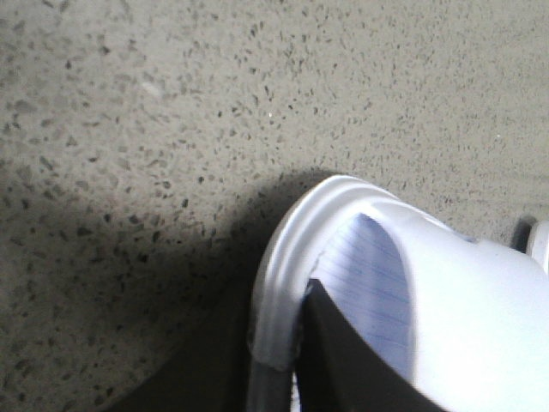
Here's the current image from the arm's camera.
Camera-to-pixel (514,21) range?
27.7 cm
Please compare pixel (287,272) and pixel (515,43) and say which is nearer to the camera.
pixel (287,272)
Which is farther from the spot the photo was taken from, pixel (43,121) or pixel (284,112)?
pixel (284,112)
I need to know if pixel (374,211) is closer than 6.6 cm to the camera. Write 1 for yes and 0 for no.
0
